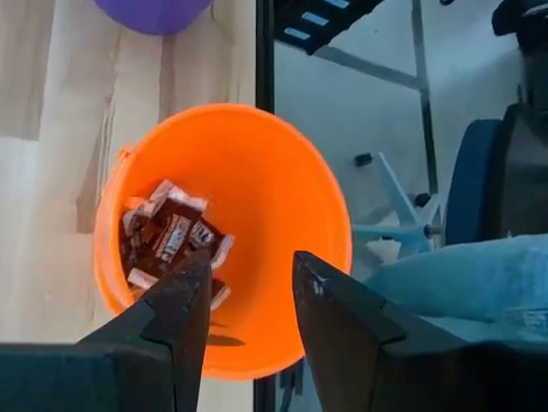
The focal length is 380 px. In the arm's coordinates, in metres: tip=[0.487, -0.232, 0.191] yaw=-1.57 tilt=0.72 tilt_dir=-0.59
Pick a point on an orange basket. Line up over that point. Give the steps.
Orange basket: pixel (289, 177)
Where the gripper would land: (118, 285)
Error right in the image ~ 0.084 m
Error up in the image ~ 0.068 m
Image right, in the arm's axes = (cos(yaw), sin(yaw)) = (cos(-1.57), sin(-1.57)) = (0.001, -1.000)
Image up, in the arm's axes = (-sin(yaw), cos(yaw)) = (1.000, 0.001)
Move = error right * image right + error up * image up = 0.084 * (0.001, -1.000) + 0.068 * (1.000, 0.001) = (0.068, -0.084) m
New position = tip + move = (0.487, -0.232) + (0.068, -0.084) = (0.555, -0.316) m
Length of the move = sqrt(0.068**2 + (-0.084)**2) = 0.108 m
Already lined up (within 0.02 m)? 0.108 >= 0.02, so no
